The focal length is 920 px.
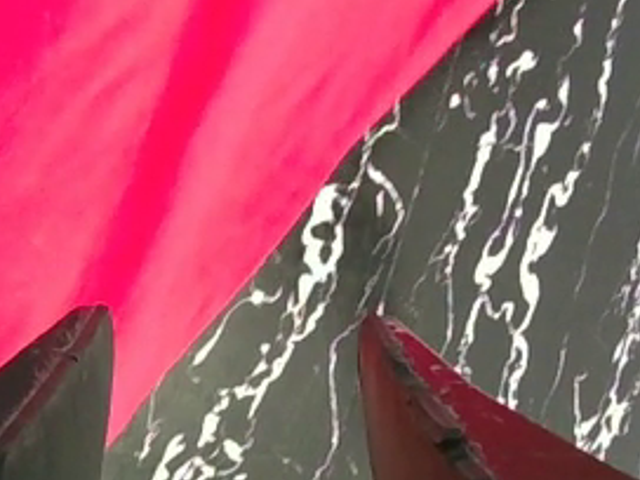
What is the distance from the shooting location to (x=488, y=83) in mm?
462

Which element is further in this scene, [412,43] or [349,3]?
[412,43]

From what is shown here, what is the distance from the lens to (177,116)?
327 mm

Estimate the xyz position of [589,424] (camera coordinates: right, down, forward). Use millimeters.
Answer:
(178, 122, 628)

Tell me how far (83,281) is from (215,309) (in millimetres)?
64

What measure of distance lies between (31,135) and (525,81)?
0.279m

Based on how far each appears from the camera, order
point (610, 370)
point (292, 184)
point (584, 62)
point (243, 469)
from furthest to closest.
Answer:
point (610, 370) > point (584, 62) > point (243, 469) > point (292, 184)

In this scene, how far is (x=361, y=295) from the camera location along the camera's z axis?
1.446 ft

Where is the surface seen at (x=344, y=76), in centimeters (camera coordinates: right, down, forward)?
(1.0, -6.7, 37.4)

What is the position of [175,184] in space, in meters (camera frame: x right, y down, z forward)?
(-0.053, -0.020, 0.332)

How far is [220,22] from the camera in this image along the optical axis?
1.074ft

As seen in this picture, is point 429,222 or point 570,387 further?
point 570,387

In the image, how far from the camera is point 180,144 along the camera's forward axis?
1.080 ft

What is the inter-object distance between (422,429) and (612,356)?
0.556 metres

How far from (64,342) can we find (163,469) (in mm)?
281

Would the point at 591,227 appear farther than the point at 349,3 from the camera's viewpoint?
Yes

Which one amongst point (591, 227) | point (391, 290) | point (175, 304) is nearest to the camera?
point (175, 304)

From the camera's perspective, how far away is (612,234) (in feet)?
1.912

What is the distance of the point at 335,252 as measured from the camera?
42.1 centimetres

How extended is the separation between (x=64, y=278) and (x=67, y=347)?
212 millimetres

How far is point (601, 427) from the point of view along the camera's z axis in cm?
64.0

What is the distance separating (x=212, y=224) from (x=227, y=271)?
25 millimetres

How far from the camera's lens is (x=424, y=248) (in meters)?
0.463
